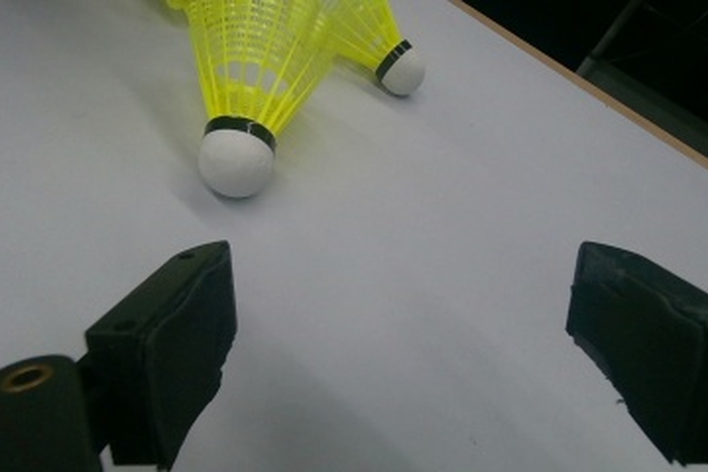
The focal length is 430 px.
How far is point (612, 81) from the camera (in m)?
1.456
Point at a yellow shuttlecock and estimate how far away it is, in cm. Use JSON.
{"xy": [372, 44], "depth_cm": 24.2}
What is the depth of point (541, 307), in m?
0.181
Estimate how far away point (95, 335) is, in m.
0.058
